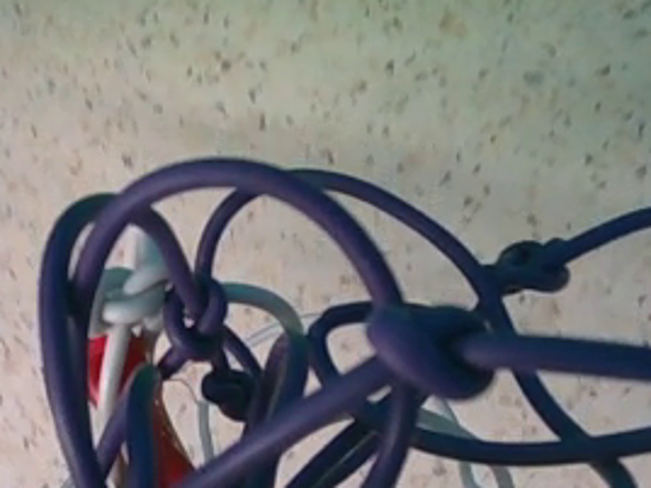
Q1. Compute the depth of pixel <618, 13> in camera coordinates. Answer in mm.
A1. 221 millimetres

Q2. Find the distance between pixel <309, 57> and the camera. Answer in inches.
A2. 10 inches

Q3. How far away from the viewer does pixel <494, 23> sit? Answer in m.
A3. 0.23 metres

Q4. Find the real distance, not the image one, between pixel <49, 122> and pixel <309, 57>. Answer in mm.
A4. 89 millimetres

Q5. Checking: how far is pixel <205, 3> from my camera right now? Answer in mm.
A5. 266 millimetres

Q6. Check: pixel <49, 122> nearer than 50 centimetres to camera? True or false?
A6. True

